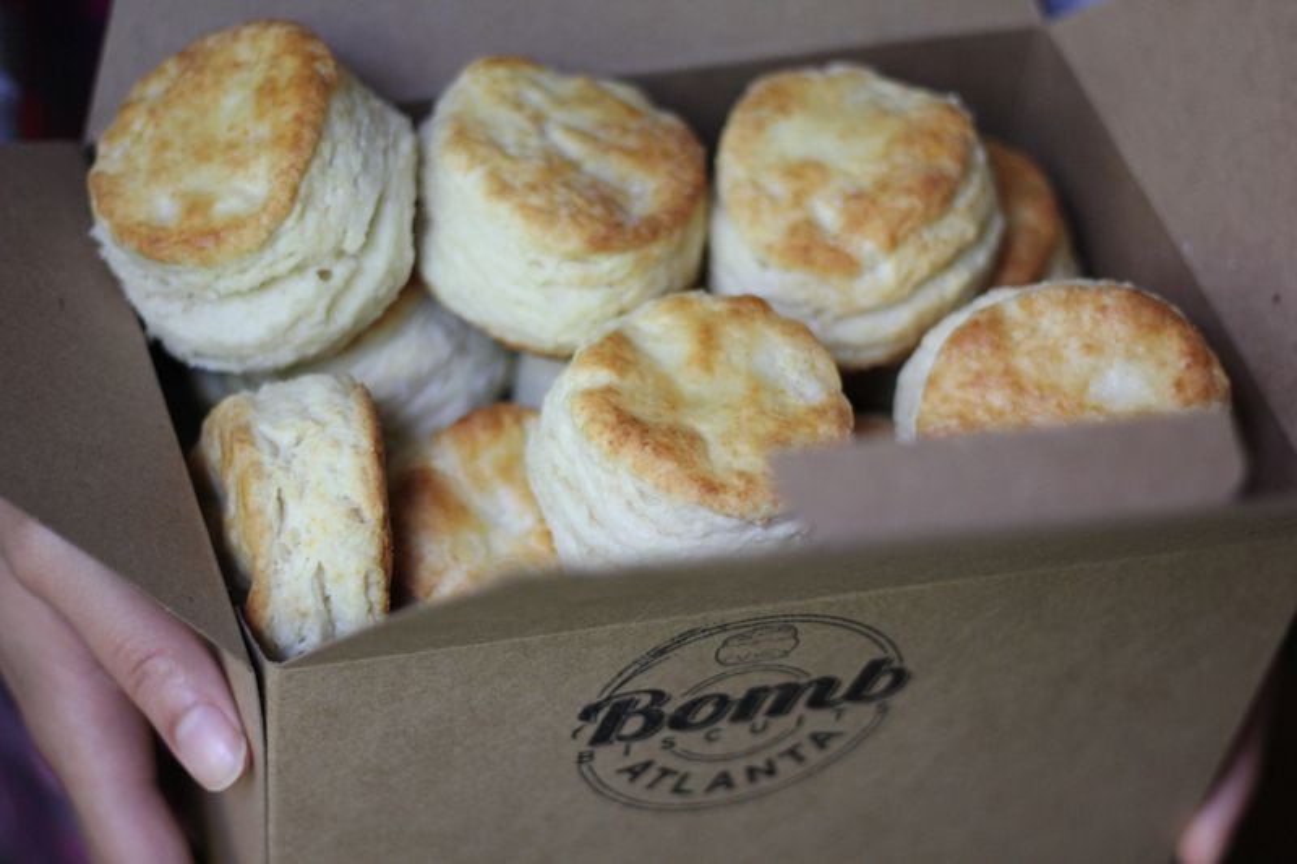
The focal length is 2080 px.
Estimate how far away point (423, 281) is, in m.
0.467
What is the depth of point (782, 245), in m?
0.449
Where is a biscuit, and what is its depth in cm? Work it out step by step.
Position in the image: (256, 200)
Edge pixels: (243, 25), (266, 368)
Size in the image = sqrt((266 - 243)**2 + (368 - 25)**2) = 344 px
Real size ~ 7.2 cm
Distance = focal length * real size / size in the image = 2080 * 7.2 / 344 = 43.5 cm
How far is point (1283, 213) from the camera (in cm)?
42.9
